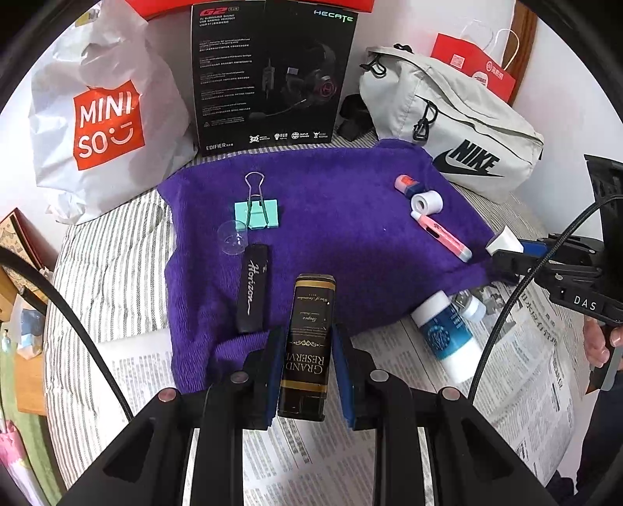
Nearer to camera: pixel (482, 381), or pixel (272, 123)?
pixel (482, 381)
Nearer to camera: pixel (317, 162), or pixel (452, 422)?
pixel (452, 422)
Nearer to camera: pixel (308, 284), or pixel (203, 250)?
pixel (308, 284)
